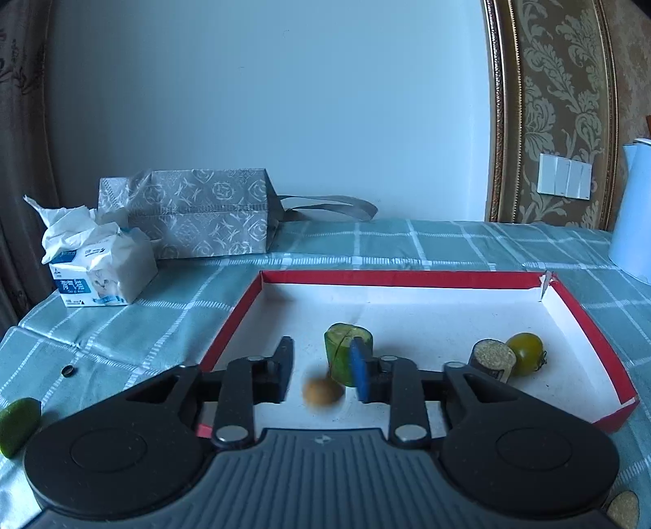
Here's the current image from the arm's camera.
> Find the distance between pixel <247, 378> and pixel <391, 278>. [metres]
0.233 metres
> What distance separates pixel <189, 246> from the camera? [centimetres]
40.6 centimetres
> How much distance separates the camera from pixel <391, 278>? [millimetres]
298 millimetres
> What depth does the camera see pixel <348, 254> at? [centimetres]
41.5 centimetres
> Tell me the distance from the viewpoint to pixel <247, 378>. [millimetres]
85 millimetres
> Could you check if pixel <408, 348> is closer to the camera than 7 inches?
Nope
